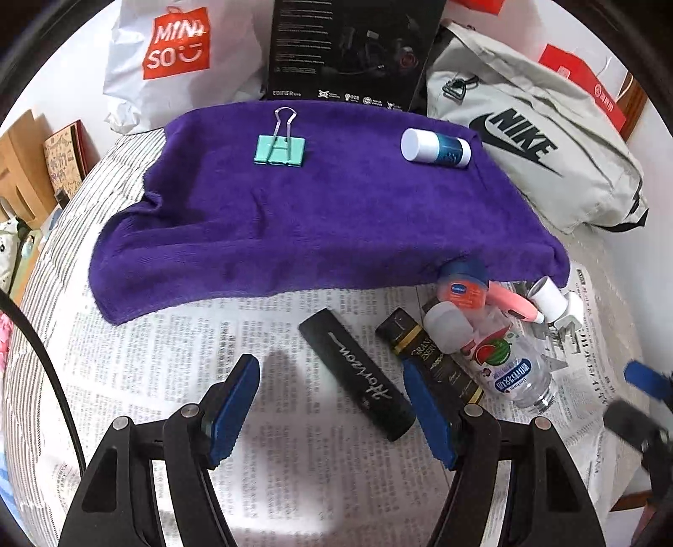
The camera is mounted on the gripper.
depth order pixel (319, 490) vs the mint-green binder clip seen at (280, 146) - farther = The mint-green binder clip seen at (280, 146).
farther item, the pink pen-like stick seen at (513, 304) vs pixel (329, 386) = The pink pen-like stick seen at (513, 304).
nearer of the watermelon label seen at (501, 361) and the purple terry towel seen at (295, 219) = The watermelon label.
the white-capped blue bottle seen at (434, 146) range from camera = 21.7 cm.
depth reading for the small orange-lidded jar seen at (461, 290) = 14.6 cm.
pixel (365, 231) depth = 17.9 cm.
pixel (341, 222) distance from lens = 18.0 cm.
pixel (392, 315) depth estimate = 14.5 cm.
